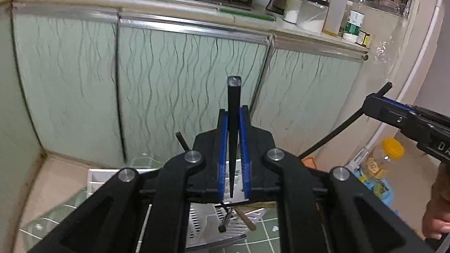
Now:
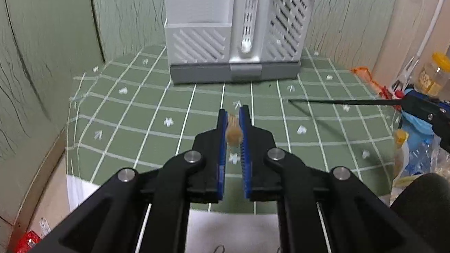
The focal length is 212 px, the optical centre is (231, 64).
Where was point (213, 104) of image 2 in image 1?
out of view
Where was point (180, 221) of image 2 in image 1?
on the gripper
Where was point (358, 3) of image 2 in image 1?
[310, 101]
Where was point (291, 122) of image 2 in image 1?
out of view
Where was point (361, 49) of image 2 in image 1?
[308, 140]
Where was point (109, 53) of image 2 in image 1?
[41, 132]
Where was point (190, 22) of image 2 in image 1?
hidden
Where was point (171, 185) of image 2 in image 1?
on the gripper
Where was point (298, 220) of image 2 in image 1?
on the gripper
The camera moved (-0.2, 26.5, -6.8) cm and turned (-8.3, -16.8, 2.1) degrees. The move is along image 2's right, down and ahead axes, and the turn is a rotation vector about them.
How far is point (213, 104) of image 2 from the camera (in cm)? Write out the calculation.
Match in image 1: out of view, so can't triangulate
Depth ≈ 32.4 cm
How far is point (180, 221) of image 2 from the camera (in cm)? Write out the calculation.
Match in image 1: it moves with the camera, so can't triangulate
Depth ≈ 4.6 cm
